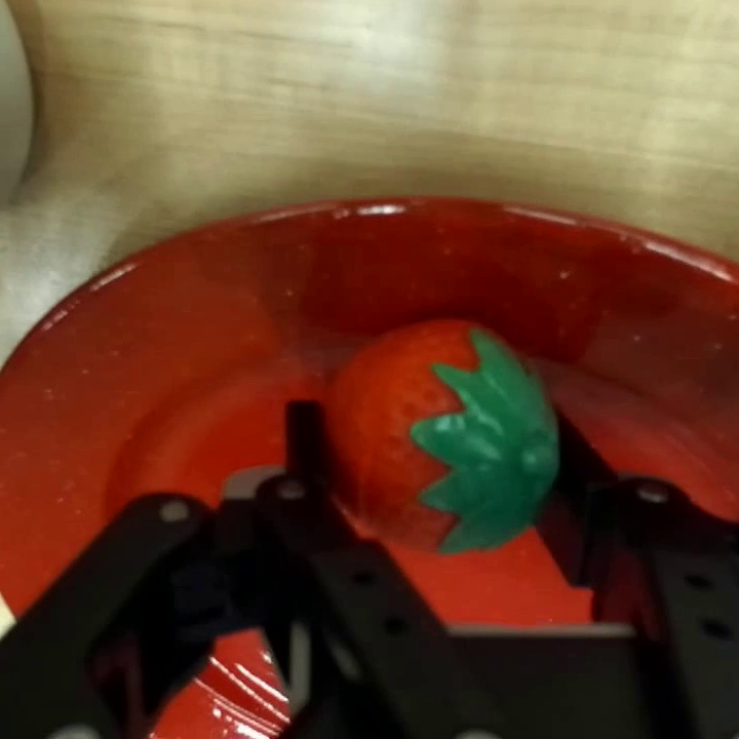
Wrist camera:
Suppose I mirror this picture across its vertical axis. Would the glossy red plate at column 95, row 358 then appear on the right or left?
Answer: right
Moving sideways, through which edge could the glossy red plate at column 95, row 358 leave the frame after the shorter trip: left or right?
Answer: left
